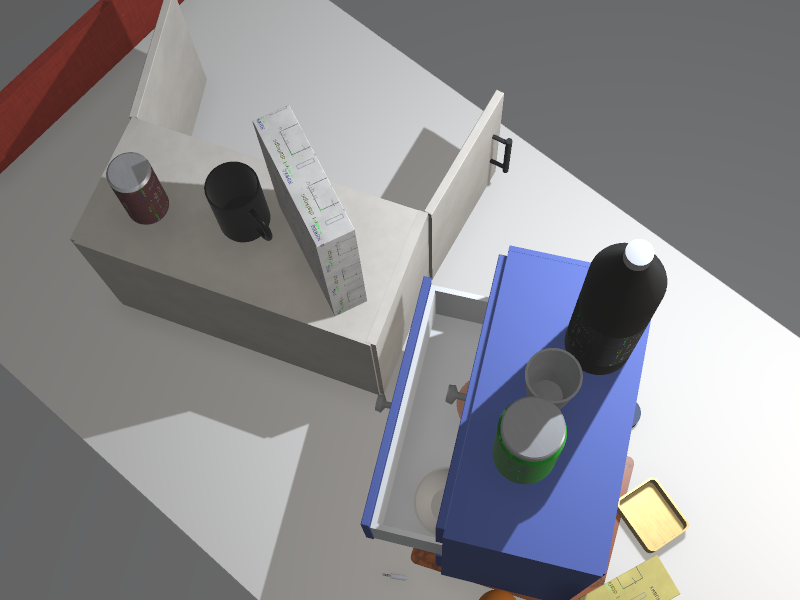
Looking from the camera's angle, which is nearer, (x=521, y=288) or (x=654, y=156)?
(x=521, y=288)

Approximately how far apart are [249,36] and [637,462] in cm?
109.1

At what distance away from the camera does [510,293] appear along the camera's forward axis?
4.764ft

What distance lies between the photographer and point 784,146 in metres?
2.826

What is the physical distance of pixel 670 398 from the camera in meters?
1.851

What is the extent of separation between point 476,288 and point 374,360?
0.323 metres

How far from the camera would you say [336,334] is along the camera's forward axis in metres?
1.613

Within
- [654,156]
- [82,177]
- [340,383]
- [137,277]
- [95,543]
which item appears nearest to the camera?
[137,277]

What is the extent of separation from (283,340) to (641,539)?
25.93 inches

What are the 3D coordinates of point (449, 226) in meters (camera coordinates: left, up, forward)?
(-0.084, 0.125, 1.847)

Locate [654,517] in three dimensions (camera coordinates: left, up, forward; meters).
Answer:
(-0.417, -0.356, 1.779)

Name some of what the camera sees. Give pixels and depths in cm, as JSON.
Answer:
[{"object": "mug", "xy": [234, 194], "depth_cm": 167.7}, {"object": "box", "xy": [312, 209], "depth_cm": 138.7}]

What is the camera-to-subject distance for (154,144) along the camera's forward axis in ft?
5.673

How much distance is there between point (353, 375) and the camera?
1.806 meters

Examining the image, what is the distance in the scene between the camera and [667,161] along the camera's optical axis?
2822mm

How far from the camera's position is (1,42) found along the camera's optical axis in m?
3.010

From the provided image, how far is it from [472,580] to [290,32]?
1.097 meters

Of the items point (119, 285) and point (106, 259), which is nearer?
point (106, 259)
